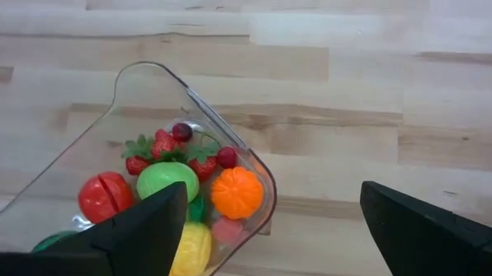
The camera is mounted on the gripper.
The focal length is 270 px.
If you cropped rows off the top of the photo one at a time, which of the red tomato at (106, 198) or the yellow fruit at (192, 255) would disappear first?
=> the red tomato
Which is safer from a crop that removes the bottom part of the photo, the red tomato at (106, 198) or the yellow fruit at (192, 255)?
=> the red tomato
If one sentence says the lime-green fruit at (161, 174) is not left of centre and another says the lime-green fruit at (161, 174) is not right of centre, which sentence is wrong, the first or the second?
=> the first
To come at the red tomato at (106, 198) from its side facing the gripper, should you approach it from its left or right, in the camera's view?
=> right
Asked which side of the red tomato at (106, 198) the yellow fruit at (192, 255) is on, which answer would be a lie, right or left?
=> left
